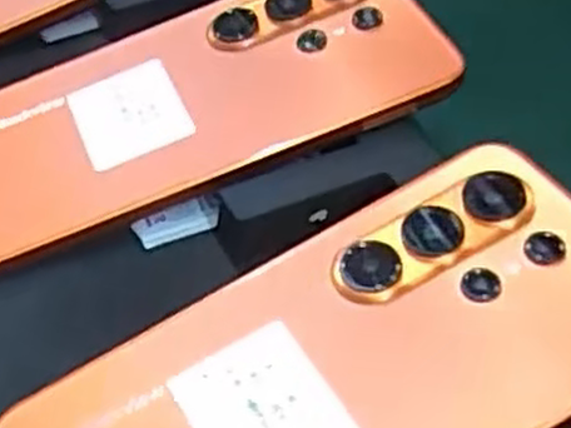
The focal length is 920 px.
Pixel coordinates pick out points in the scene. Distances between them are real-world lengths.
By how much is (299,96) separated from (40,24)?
0.369 ft

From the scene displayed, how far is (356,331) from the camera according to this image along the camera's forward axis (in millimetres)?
255

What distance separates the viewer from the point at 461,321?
254 mm

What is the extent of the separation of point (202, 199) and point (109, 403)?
80mm

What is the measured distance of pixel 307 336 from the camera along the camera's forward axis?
0.257 metres

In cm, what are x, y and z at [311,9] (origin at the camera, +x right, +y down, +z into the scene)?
(0.8, -7.1, 32.7)

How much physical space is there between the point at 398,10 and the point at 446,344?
0.127 meters

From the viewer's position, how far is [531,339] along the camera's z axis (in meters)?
0.248

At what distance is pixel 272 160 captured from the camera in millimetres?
295

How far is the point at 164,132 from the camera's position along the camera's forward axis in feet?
1.001

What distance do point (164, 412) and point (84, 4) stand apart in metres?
0.184

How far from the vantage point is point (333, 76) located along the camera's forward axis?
1.045ft

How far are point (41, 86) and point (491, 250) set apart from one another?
162 mm

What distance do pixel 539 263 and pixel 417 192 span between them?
37mm

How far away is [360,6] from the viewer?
32.8 centimetres

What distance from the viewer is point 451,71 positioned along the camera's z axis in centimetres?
30.9

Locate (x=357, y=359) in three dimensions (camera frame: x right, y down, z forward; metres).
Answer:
(0.017, 0.038, 0.249)

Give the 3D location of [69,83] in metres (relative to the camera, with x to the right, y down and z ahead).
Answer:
(-0.077, -0.047, 0.323)
